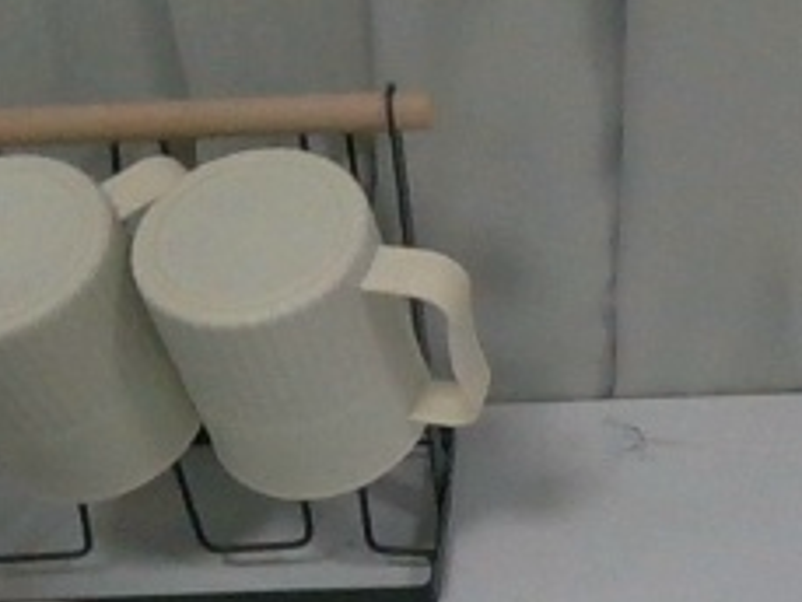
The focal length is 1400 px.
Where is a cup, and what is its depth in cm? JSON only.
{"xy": [271, 281], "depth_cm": 42.0}
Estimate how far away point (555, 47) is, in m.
0.537
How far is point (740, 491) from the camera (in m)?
0.585
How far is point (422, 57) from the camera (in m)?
0.528
